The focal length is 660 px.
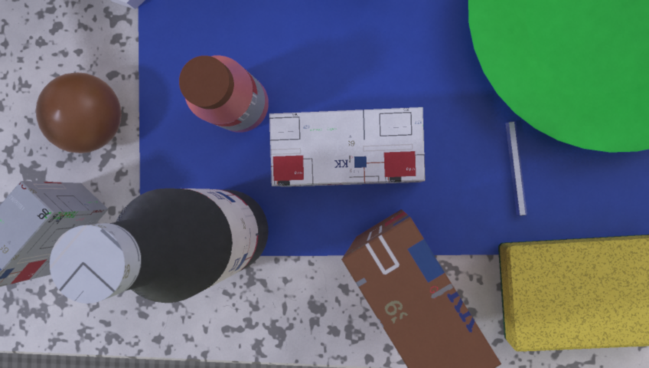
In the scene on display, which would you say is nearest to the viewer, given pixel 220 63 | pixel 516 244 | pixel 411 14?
pixel 220 63

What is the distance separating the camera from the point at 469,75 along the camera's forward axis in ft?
1.547

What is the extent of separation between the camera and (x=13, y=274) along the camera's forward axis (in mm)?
435

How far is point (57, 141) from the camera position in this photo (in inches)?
17.82

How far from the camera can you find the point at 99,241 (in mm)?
255

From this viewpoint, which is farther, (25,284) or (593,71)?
(25,284)

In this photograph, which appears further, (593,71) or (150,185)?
(150,185)

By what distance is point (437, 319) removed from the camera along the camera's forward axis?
1.003 ft

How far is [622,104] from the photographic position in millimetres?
454

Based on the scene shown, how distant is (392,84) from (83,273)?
282mm

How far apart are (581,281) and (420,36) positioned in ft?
0.655

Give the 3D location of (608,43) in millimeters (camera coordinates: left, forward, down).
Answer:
(-197, 459, -97)

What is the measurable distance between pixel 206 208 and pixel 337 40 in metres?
0.192

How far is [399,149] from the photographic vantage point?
421 mm

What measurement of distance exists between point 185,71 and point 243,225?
98 mm

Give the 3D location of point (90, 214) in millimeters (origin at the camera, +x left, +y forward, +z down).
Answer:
(166, 471, 21)

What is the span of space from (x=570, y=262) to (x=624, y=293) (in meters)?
0.039

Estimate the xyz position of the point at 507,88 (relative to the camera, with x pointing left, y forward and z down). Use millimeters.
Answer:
(-123, 448, -64)

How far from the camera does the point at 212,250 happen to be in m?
0.337

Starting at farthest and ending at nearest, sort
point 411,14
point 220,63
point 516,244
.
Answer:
point 411,14
point 516,244
point 220,63

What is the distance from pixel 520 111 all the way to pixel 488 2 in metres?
0.078

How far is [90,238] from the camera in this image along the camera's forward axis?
0.255 metres
